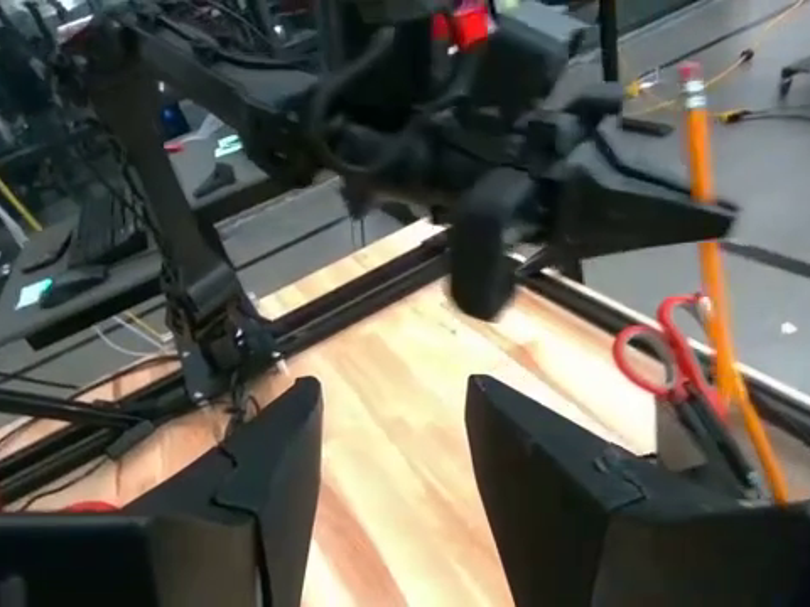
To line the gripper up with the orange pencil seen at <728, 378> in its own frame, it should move 23 cm right and 11 cm down.
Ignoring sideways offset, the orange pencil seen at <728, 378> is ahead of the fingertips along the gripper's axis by 21 cm.
